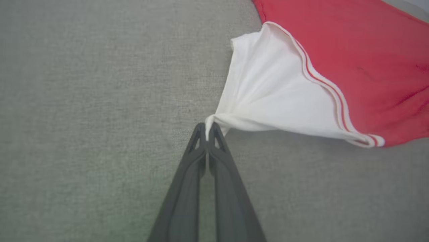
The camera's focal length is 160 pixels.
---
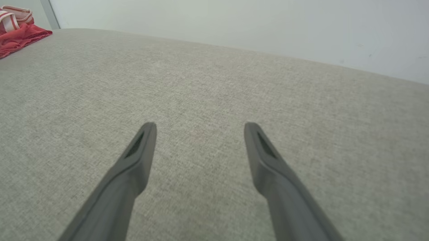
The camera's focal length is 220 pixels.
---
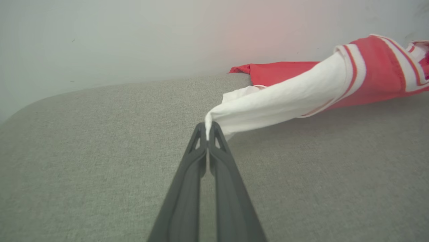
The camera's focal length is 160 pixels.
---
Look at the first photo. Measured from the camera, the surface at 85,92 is 138 mm away.
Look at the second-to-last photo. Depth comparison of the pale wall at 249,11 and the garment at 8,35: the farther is the pale wall.
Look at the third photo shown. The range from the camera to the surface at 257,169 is 176 mm.
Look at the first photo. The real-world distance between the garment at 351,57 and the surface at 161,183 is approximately 255 mm.
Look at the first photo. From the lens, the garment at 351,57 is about 197 mm away.
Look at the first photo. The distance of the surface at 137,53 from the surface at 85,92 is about 61 mm.
